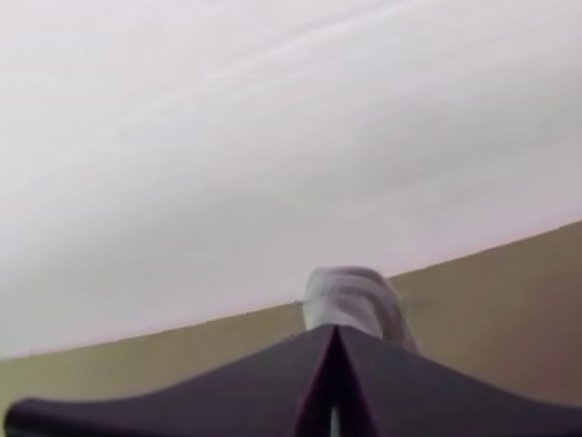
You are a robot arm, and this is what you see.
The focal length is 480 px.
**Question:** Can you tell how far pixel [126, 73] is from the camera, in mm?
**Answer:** Around 345mm

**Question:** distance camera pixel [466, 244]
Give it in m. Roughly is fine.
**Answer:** Around 0.43m

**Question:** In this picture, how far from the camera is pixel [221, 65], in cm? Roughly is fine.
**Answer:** Around 34cm

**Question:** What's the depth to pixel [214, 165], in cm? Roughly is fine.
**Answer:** Around 40cm

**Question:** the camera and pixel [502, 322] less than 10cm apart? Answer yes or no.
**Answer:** No

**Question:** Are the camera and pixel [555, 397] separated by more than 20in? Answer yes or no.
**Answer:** No

